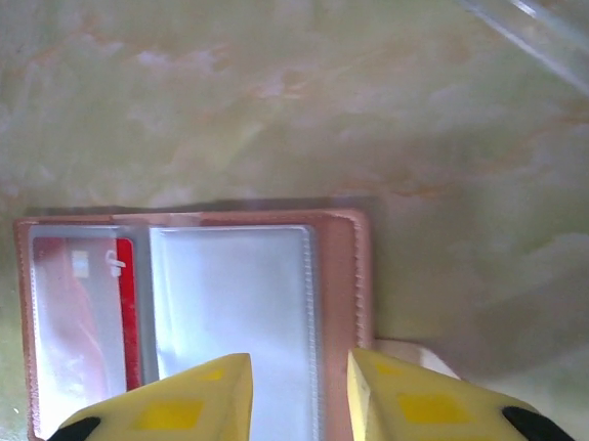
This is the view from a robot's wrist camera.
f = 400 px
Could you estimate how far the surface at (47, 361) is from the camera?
183 millimeters.

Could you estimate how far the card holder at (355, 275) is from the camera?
127 millimeters.

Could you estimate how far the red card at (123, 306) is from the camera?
161 millimeters.

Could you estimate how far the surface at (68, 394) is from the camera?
177 millimeters.

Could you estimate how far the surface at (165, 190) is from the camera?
152 millimeters.

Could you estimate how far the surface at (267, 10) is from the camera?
131 millimeters.

